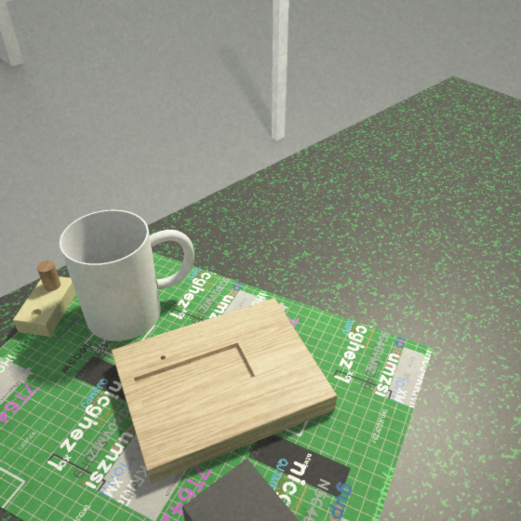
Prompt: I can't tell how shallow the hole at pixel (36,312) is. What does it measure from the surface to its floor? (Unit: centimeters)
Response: 0.5 centimeters

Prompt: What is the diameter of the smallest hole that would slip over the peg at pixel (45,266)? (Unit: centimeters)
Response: 1.7 centimeters

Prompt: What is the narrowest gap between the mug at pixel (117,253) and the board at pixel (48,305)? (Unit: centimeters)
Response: 2.1 centimeters

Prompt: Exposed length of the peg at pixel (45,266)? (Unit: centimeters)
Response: 2.6 centimeters

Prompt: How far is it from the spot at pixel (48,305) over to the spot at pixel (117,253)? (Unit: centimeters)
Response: 8.2 centimeters

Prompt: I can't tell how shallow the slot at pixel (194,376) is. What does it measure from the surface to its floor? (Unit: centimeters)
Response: 0.4 centimeters

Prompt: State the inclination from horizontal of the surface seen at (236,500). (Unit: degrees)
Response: 0 deg

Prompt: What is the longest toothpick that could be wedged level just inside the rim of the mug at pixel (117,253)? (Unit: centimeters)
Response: 7.4 centimeters

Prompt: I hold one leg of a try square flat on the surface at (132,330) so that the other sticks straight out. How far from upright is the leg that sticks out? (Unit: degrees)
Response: 89 deg

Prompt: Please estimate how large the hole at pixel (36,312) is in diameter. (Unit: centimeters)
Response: 1.0 centimeters

